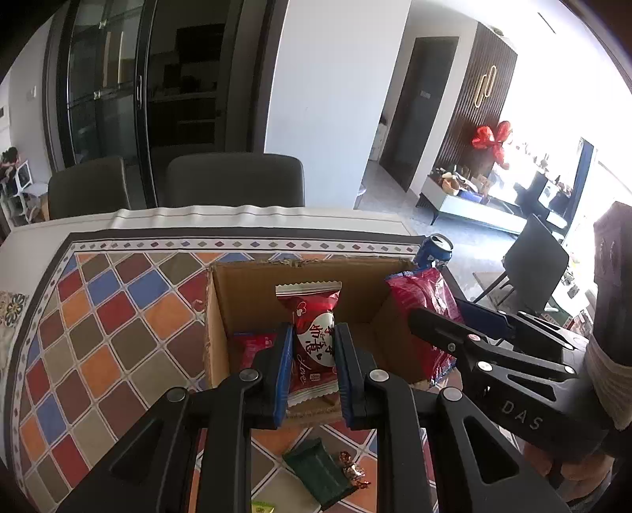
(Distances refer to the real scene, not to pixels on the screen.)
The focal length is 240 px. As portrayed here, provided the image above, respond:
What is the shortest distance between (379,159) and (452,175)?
5.099 ft

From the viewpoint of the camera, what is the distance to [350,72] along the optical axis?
2.945 feet

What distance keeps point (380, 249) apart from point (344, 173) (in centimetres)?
95.1

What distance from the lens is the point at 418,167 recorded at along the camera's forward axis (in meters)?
2.382

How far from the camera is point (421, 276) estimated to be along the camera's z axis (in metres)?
0.152

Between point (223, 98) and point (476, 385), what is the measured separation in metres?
1.567

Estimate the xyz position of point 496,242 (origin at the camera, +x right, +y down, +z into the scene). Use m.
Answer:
(2.233, -0.322, 2.333)

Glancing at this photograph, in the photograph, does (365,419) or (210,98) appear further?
(210,98)

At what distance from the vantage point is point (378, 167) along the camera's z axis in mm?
3150

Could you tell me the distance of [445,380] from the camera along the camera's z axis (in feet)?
1.054

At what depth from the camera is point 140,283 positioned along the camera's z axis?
35.1 centimetres

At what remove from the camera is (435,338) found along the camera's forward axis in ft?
0.387

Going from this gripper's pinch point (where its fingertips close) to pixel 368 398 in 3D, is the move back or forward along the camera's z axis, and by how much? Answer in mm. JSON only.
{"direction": "back", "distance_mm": 61}

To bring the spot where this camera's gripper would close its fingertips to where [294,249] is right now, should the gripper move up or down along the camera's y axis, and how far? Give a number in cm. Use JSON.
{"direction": "up", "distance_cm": 7.2}

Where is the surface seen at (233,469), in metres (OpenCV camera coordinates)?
(-0.018, 0.046, 0.039)

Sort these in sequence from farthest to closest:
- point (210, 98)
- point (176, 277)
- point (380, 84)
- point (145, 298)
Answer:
point (210, 98)
point (380, 84)
point (176, 277)
point (145, 298)

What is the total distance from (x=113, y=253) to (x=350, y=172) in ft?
4.165

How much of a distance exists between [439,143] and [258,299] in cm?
253.0

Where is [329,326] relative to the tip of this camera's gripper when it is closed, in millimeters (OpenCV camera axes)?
(8, -6, -14)

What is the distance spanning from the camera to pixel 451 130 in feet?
5.973

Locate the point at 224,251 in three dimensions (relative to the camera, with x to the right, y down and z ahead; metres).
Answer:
(-0.169, -0.033, 0.446)

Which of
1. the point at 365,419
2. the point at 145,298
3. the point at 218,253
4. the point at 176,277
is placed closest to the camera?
the point at 365,419

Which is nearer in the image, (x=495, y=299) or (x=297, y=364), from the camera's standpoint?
(x=297, y=364)

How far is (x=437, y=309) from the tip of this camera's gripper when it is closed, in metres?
0.082

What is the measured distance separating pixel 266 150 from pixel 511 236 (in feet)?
11.256

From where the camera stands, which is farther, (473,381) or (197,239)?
(197,239)

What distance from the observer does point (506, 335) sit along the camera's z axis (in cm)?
12.0
